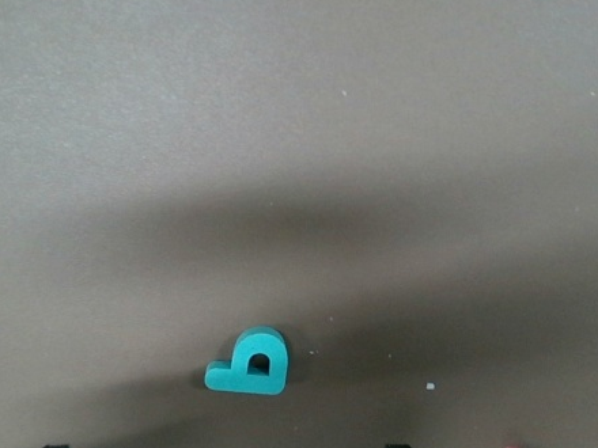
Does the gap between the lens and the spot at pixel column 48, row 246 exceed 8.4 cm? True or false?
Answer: true
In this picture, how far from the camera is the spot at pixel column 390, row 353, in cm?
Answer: 21.9 cm
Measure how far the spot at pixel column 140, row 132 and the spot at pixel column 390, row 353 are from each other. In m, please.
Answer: 0.133 m
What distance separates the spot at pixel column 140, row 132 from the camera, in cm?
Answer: 19.1 cm
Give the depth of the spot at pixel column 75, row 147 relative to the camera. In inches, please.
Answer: 7.4 in
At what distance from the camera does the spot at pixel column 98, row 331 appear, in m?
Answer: 0.198 m
